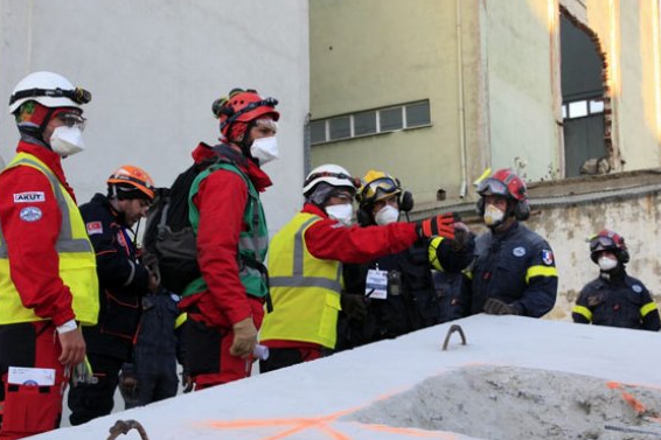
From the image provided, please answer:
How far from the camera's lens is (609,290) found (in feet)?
21.8

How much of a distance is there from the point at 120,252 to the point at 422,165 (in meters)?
11.3

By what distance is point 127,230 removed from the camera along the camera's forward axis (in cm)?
481

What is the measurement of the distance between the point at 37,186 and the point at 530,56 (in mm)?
14825

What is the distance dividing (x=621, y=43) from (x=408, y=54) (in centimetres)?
886

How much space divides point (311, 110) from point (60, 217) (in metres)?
13.4

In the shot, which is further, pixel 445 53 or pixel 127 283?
pixel 445 53

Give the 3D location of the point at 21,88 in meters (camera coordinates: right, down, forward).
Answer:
(-1.21, -0.52, 3.29)

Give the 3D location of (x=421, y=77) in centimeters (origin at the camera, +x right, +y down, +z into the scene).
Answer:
(164, -258, 1518)

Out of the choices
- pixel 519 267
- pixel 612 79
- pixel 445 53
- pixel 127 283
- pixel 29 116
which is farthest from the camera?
pixel 612 79

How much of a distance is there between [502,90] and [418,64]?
161 centimetres

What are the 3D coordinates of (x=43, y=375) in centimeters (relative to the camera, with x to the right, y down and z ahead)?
(-103, 56, 298)

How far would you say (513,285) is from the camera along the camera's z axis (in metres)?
4.81

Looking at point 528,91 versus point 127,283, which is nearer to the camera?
point 127,283

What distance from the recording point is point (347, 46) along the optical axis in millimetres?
16002

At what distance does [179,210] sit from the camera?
11.9 feet

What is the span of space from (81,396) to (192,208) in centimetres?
111

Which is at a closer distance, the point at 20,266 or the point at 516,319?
the point at 20,266

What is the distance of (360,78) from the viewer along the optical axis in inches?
623

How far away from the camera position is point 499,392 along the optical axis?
243 cm

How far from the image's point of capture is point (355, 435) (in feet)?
6.46

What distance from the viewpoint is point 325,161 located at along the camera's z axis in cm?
1644

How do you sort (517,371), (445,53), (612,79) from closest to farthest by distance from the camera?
(517,371) < (445,53) < (612,79)
